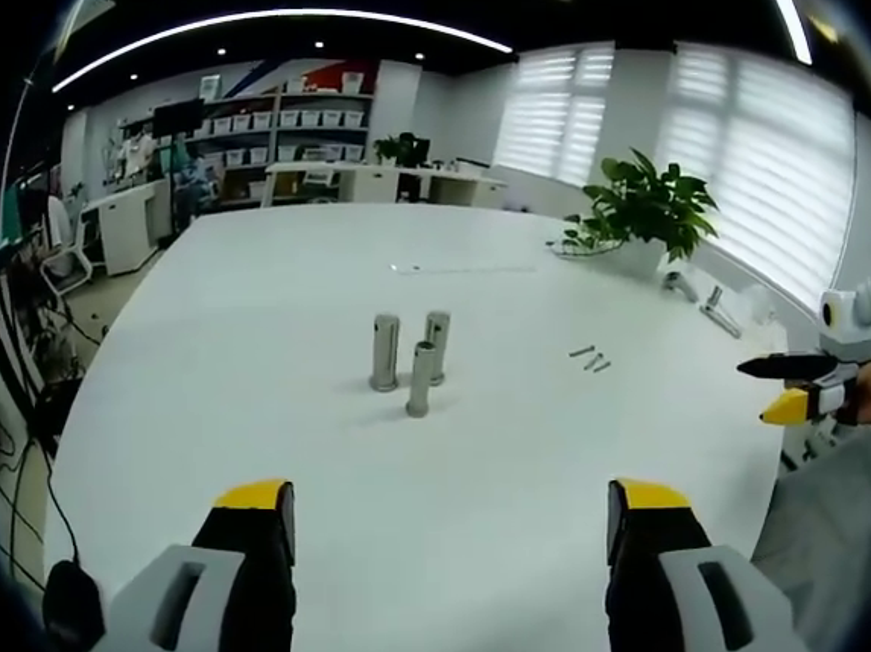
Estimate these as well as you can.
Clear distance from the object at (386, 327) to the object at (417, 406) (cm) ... 2.5
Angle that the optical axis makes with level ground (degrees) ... 30
